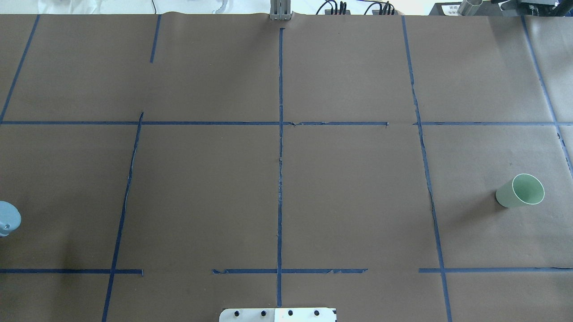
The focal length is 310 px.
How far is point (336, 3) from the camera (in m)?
1.131
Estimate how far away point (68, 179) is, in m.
0.829
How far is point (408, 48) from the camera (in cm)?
99.1
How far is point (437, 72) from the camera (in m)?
0.972
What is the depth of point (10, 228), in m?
0.675
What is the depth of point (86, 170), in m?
0.842
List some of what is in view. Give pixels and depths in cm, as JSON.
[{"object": "green plastic cup", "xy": [523, 189], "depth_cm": 79.7}, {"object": "aluminium frame post", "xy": [280, 10], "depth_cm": 98.9}, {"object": "small metal cup", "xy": [468, 7], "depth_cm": 107.6}]
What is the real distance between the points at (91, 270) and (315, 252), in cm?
54.0
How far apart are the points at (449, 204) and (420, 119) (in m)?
0.251
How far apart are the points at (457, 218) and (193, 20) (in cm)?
98.9
